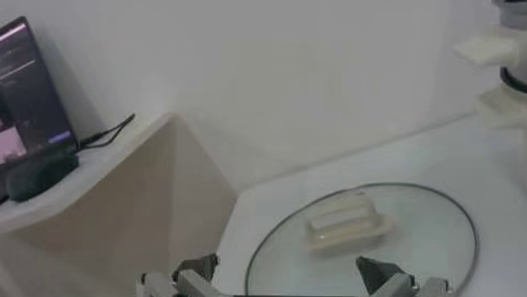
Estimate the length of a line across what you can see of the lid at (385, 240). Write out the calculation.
Actual span ≈ 28.0 cm
Edge pixels: (263, 240), (477, 240)
Apparent span = 477 − 263 = 214 px
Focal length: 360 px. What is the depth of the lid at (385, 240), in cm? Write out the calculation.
Depth = focal length × actual span / apparent span = 360 × 28.0 / 214 = 47.1 cm
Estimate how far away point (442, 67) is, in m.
0.590
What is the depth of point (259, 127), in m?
0.683
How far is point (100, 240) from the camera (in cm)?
85.7
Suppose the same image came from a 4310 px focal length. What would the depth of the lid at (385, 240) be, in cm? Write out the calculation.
Depth = focal length × actual span / apparent span = 4310 × 28.0 / 214 = 563.9 cm
